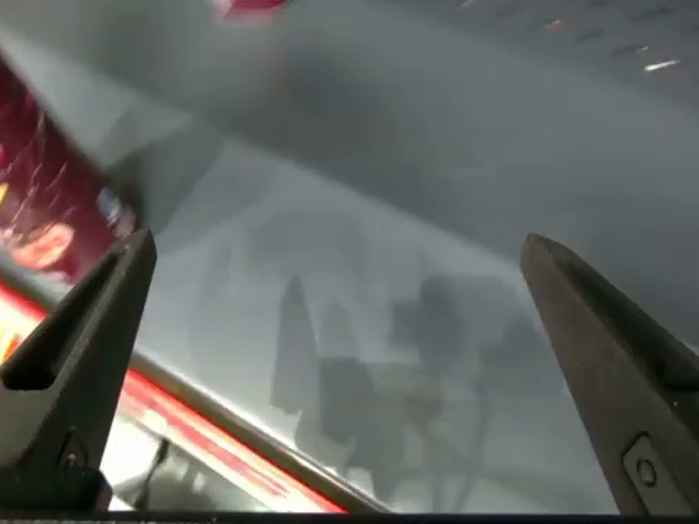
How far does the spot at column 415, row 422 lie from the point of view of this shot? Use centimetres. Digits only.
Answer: 23.4
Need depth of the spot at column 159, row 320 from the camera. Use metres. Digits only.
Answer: 0.250
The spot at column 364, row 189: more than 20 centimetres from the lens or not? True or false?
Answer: true
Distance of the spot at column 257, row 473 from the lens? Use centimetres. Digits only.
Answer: 23.2
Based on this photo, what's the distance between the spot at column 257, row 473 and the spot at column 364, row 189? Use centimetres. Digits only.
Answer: 16.5
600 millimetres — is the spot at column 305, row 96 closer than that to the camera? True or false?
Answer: true
